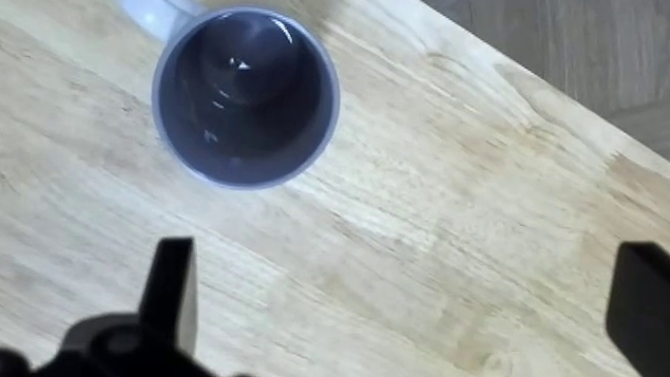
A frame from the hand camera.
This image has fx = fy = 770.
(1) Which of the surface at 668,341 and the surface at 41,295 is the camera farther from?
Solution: The surface at 41,295.
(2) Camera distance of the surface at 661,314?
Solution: I'd estimate 148mm.
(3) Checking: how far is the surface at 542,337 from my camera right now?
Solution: About 549mm from the camera.
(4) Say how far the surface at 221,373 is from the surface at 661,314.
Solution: About 427mm apart.
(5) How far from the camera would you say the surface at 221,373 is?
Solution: Estimated at 537mm.
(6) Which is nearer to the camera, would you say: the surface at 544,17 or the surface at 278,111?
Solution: The surface at 278,111, by the look of it.
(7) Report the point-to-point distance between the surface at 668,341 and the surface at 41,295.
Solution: It's about 443mm.
